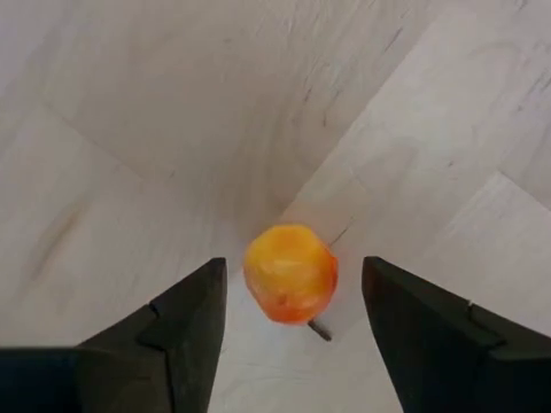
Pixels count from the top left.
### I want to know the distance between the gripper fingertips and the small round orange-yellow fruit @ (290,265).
0.5 cm

